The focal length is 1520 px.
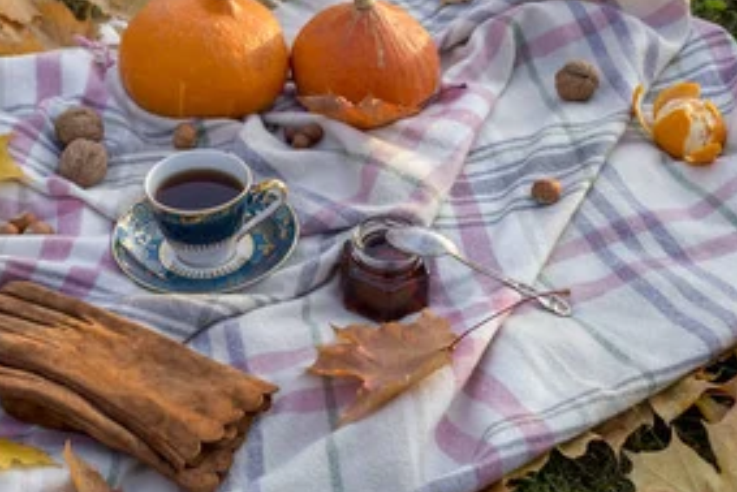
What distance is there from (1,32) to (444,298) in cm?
128

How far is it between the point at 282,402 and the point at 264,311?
0.66 ft

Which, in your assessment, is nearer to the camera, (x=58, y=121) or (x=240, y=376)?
(x=240, y=376)

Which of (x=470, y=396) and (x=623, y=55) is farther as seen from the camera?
(x=623, y=55)

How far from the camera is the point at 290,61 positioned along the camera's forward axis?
3.10 meters

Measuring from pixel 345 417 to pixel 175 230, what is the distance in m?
0.47

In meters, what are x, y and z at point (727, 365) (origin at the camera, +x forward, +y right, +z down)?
(2.61, 0.62, 0.21)

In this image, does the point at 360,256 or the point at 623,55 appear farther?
the point at 623,55

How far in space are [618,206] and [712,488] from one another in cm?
67

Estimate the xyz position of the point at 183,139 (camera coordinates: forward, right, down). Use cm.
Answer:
(300, -36, -21)

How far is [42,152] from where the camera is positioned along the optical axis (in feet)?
9.91

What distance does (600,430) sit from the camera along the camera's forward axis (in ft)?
8.18

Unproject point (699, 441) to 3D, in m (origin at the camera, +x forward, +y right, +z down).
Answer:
(2.49, 0.55, 0.32)

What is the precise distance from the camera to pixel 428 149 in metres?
2.92

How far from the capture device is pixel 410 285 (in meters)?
2.61

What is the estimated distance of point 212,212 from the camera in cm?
262

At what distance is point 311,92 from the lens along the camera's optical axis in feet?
9.96

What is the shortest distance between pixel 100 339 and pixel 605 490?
861 millimetres

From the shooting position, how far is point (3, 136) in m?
2.92

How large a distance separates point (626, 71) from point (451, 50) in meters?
0.40

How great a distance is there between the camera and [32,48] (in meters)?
3.34
